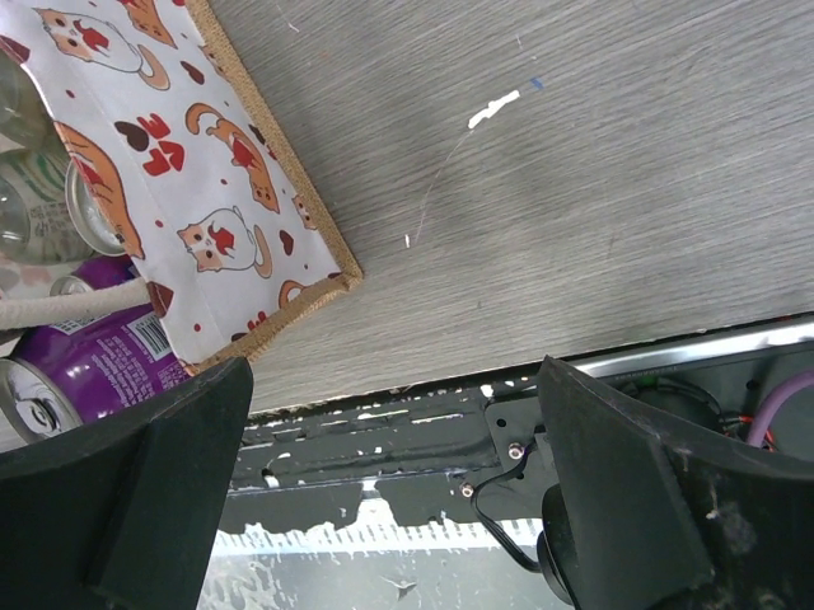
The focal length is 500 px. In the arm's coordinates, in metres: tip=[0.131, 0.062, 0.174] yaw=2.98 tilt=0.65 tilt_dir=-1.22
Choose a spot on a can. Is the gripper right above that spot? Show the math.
Can: pixel (89, 219)
Where the gripper would land: (496, 257)
Gap right in the picture: about -0.179 m
Gap up in the picture: about 0.030 m
Picture right, in the arm's axes = (cos(yaw), sin(yaw)) = (cos(2.98), sin(2.98)) = (-0.987, 0.161)
Picture up, in the arm's axes = (-sin(yaw), cos(yaw)) = (-0.161, -0.987)
Move = gap right * picture right + gap up * picture up = -0.179 * (-0.987, 0.161) + 0.030 * (-0.161, -0.987) = (0.172, -0.058) m
Target = tip + move = (0.131, 0.062) + (0.172, -0.058) = (0.303, 0.004) m
Distance to move = sqrt(0.172^2 + (-0.058)^2) = 0.182 m
Lined up (within 0.02 m)? 0.182 >= 0.02, so no
